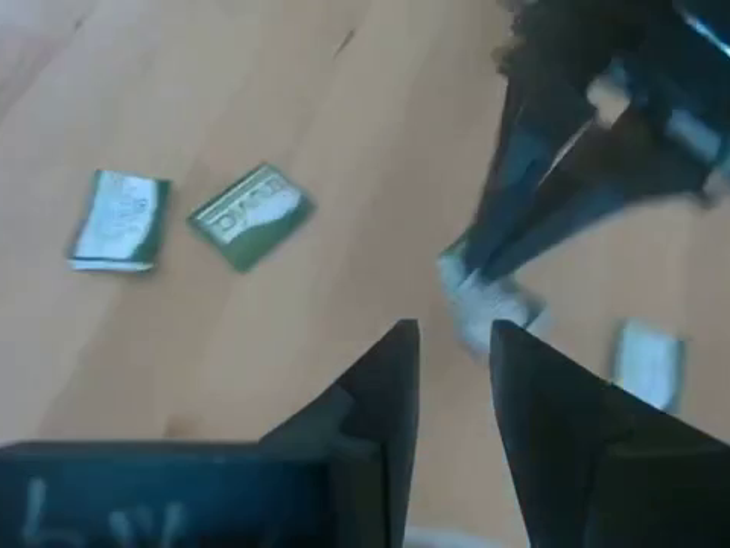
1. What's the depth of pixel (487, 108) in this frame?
30.7cm
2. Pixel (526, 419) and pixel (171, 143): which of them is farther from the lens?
pixel (171, 143)
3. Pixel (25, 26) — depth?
28.7cm
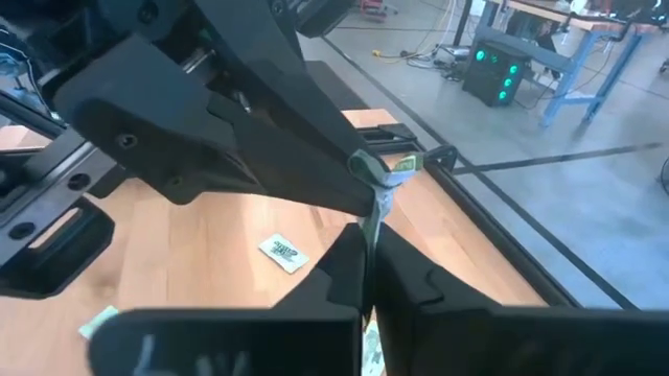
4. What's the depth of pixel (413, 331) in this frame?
6.3cm
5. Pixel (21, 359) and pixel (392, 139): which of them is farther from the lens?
pixel (392, 139)
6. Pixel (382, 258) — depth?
8.2cm
